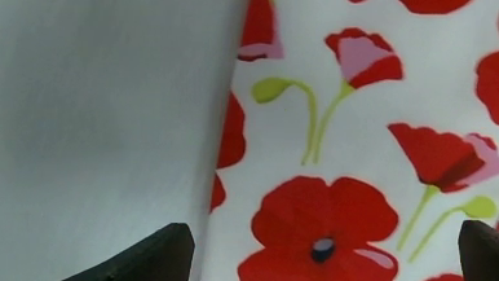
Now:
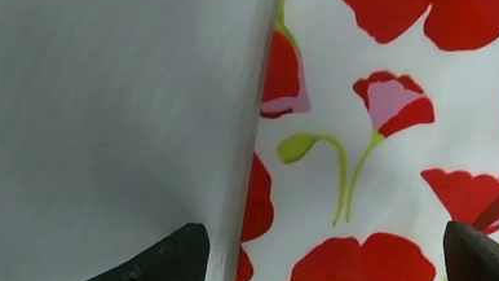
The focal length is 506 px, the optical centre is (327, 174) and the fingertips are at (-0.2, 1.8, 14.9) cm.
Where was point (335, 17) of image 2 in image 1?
out of view
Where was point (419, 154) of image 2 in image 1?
[386, 108]
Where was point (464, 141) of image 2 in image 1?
[431, 100]
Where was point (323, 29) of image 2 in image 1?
out of view
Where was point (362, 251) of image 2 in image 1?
[329, 192]
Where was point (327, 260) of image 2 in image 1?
[295, 196]
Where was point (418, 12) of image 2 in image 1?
out of view
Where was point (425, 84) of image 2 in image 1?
[394, 43]
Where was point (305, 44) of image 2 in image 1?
out of view
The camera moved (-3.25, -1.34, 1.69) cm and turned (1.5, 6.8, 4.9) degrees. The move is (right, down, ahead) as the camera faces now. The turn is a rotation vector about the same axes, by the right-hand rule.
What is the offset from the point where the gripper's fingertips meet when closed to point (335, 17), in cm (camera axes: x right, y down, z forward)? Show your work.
Match in image 1: out of view, so can't triangulate
Depth by eye ≈ 14.5 cm
Right of the camera = (x - centre x) · depth / focal length = (335 - 327) · 14.5 / 506 = 0.2 cm
Down from the camera = (y - centre y) · depth / focal length = (17 - 174) · 14.5 / 506 = -4.5 cm
Offset = (right, down, depth) - fingertips = (0.2, -4.5, 14.5) - (-0.2, 1.8, 14.9) = (0.4, -6.3, -0.4) cm
Between the fingers? no
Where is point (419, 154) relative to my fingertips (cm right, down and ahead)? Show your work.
Match in image 1: (386, 108)
Lens distortion: small
Without the rotation = (386, 108) rotated by (-1.5, -6.8, -4.9) degrees = (320, 120)
Shift in x = 320 - 419 = -99 px
Pixels from centre = 320 - 327 = -7 px
Depth = (focal length · move right - pixels from centre · move ahead) / shift = (506 · (-3.25) - (-7) · 1.69) / (-99) = (-1644.5 - (-11.83)) / (-99) = -1632.67 / (-99) = 16.5 cm
Right of the camera = (x - centre x) · depth / focal length = (419 - 327) · 16.5 / 506 = 3.0 cm
Down from the camera = (y - centre y) · depth / focal length = (154 - 174) · 16.5 / 506 = -0.7 cm
Offset = (right, down, depth) - fingertips = (3.0, -0.7, 16.5) - (-0.2, 1.8, 14.9) = (3.2, -2.5, 1.6) cm
Between the fingers? no
